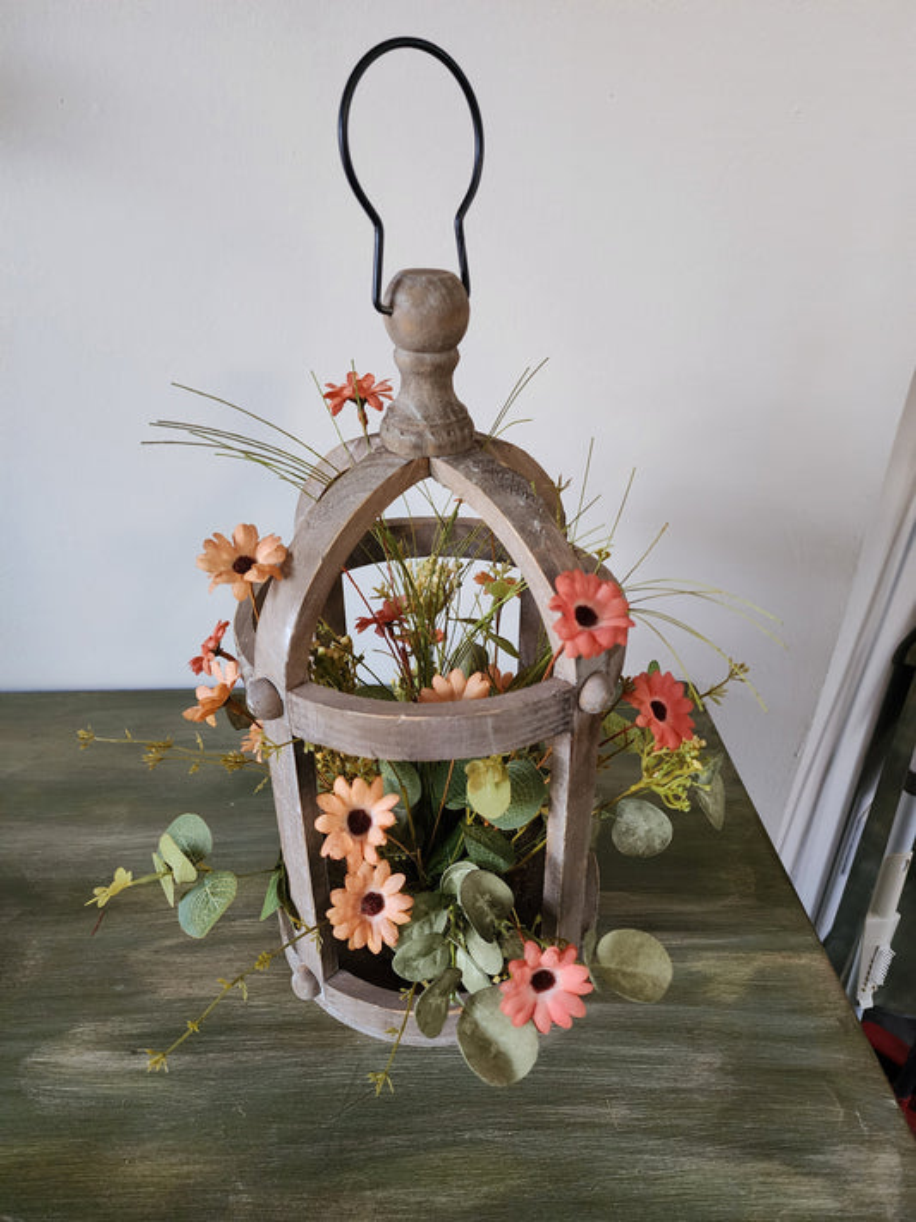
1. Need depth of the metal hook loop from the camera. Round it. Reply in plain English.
The depth is 43 cm.
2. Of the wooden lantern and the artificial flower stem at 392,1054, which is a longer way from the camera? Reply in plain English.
the artificial flower stem
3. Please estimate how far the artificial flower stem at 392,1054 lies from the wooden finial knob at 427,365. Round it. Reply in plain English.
My estimate is 32 cm.
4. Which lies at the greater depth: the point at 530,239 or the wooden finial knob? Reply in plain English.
The point at 530,239 is farther.
